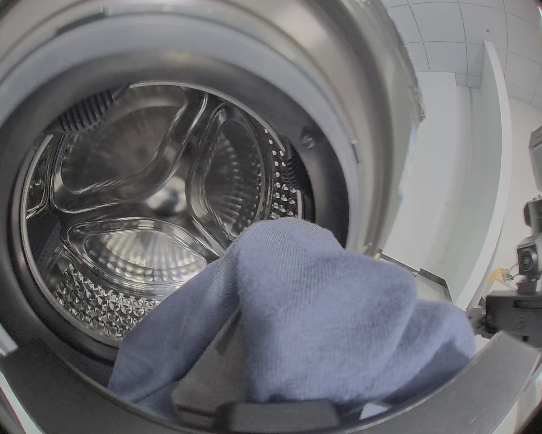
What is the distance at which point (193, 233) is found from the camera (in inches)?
14.21

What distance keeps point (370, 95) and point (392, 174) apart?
107mm

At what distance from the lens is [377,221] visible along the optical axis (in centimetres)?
20.0

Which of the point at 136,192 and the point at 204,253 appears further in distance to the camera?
the point at 204,253

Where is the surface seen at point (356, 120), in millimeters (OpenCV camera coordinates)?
(71, -77, 116)

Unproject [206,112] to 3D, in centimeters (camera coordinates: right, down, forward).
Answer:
(-13.3, -21.3, 29.2)

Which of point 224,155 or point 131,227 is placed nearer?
point 131,227

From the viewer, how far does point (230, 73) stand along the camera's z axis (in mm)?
58

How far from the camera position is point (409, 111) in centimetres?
16.5

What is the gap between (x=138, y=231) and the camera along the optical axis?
29.3cm

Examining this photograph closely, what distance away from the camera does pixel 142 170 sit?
25.5 cm

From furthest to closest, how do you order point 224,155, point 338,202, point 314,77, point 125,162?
point 224,155
point 125,162
point 338,202
point 314,77

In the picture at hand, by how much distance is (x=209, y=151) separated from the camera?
0.324 meters

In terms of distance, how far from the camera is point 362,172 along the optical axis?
0.467ft

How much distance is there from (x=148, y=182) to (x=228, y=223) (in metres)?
0.209

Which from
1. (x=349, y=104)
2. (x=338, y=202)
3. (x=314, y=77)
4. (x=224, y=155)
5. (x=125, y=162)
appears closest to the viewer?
(x=314, y=77)

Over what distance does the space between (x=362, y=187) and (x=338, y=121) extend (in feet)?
0.243

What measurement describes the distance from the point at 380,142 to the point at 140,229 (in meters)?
0.424

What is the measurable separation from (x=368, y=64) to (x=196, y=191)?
0.338 meters

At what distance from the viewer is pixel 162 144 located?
263mm

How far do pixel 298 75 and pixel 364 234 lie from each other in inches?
7.45

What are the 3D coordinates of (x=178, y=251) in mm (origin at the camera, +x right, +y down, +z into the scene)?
(-215, 83, 360)
